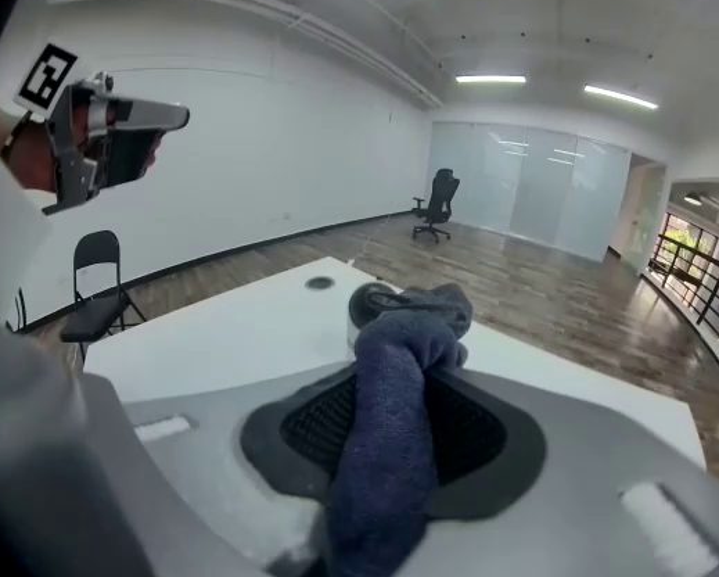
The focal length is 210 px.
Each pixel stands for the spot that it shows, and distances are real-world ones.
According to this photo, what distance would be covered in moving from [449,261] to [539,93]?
373.9cm

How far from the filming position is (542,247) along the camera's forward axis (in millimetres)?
2886

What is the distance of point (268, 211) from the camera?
248.1cm

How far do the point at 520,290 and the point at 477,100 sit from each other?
153.80 inches

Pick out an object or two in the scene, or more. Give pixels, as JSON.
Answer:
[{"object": "dark blue cloth", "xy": [395, 419]}]

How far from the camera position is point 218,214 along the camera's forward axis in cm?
208.2

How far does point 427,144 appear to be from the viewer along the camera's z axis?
388.5 centimetres

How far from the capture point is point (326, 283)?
1.535 feet

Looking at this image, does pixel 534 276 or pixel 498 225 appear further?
pixel 498 225

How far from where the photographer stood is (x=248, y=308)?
38.5 cm

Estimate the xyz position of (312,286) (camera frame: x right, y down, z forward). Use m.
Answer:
(-0.103, -0.004, 0.459)

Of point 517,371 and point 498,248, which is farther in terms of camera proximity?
point 498,248

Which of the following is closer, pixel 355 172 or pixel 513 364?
pixel 513 364

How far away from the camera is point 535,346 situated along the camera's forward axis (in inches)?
44.04

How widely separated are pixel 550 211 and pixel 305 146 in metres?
4.278

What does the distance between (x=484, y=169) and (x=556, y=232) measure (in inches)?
74.08

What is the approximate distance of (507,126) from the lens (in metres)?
2.595

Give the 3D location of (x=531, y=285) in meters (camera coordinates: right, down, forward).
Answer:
(1.815, 0.007, 1.787)
